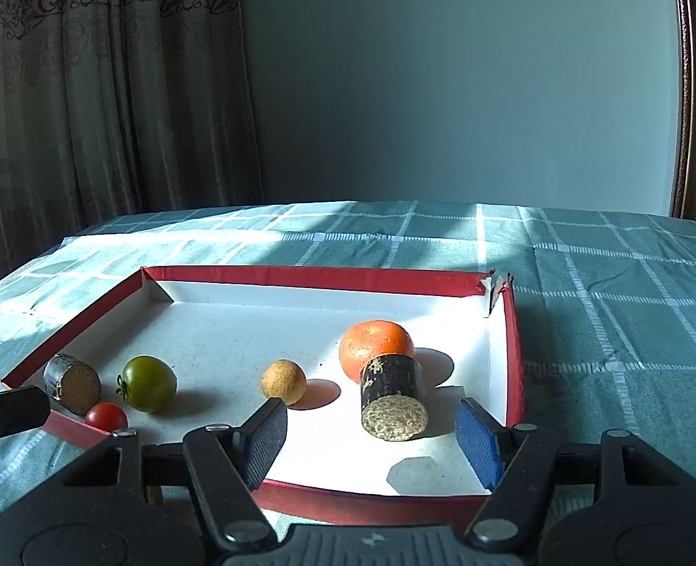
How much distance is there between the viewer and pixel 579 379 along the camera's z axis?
0.747 ft

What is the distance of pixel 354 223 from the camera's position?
1.748 ft

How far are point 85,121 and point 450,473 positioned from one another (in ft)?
3.310

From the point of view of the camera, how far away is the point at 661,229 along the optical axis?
0.466m

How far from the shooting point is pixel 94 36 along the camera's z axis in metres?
0.733

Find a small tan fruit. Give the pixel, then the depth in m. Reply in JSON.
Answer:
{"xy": [284, 381], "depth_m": 0.228}

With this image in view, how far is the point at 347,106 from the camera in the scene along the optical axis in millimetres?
1134

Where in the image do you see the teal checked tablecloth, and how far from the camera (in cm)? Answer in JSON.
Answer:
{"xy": [632, 353], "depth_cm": 24.0}

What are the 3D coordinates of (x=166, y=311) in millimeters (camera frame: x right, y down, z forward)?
(-162, 24, 355)

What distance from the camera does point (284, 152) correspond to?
1.298 meters

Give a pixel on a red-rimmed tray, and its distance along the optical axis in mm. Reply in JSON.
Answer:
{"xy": [320, 277], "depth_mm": 328}

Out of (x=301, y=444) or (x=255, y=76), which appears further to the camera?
(x=255, y=76)

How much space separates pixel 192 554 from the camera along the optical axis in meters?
0.048

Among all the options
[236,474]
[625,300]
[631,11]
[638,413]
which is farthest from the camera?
[631,11]

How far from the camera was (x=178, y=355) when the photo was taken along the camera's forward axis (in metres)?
0.291

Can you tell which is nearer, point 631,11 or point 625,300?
point 625,300

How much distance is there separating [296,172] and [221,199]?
0.250m

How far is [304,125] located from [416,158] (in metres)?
0.369

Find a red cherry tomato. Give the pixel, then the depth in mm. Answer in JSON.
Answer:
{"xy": [106, 416], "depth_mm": 201}

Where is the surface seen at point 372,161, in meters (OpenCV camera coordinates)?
(0.067, -0.343, 1.169)

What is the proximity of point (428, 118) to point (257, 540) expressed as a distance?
43.70 inches

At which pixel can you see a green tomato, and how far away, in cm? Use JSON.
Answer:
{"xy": [150, 384], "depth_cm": 22.6}
